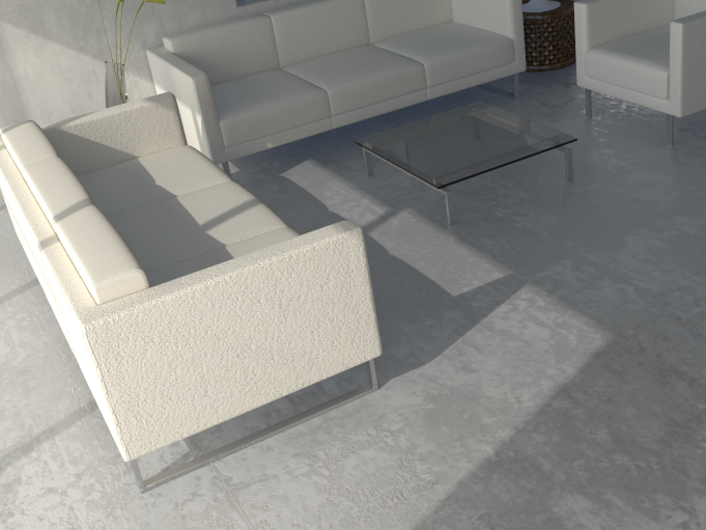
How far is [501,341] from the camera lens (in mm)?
3044

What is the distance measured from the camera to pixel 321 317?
2652mm

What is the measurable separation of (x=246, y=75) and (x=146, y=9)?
1.99 feet

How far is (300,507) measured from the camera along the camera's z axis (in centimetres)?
250

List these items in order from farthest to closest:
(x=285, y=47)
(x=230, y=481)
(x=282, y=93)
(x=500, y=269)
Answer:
(x=285, y=47)
(x=282, y=93)
(x=500, y=269)
(x=230, y=481)

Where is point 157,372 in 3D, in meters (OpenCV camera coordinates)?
(-0.52, 0.29, 2.48)

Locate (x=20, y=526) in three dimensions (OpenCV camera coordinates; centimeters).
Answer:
(-92, 72, 262)

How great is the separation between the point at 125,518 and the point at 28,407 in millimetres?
763

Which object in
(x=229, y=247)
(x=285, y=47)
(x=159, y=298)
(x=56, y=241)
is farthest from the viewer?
(x=285, y=47)

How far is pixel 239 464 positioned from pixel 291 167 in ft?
7.59

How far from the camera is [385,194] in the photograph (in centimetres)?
427

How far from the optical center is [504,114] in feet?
14.5

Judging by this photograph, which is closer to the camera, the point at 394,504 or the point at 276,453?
the point at 394,504

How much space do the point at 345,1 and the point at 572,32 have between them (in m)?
1.46

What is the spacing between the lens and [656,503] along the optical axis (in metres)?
2.29

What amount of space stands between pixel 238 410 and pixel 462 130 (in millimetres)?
2154

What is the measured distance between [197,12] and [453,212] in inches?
81.3

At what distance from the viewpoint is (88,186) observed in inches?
151

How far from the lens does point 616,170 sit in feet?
13.5

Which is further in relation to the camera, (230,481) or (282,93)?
(282,93)

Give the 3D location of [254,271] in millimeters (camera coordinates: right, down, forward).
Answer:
(-264, 17, 2498)

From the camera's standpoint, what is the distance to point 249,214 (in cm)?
334

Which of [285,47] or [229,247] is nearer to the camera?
[229,247]
